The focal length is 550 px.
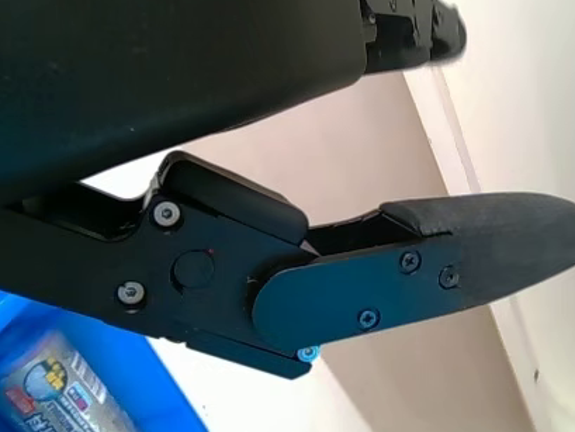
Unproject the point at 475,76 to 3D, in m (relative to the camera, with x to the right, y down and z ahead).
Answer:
(0.220, -0.163, 0.628)

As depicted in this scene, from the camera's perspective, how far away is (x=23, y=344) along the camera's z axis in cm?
27.1

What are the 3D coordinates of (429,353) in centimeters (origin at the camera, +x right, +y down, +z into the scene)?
(23.6, 22.8, 90.3)

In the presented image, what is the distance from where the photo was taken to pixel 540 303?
33.06 inches

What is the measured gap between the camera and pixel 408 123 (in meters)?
0.65

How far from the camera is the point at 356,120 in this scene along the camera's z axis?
26.03 inches

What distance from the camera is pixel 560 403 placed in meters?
0.98

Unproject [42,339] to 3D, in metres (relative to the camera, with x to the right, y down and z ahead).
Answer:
(-0.120, 0.061, 0.278)

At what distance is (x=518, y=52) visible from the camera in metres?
0.60

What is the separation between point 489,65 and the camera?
0.62 metres

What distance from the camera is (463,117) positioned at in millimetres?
660

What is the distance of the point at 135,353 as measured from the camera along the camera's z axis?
1.068 ft
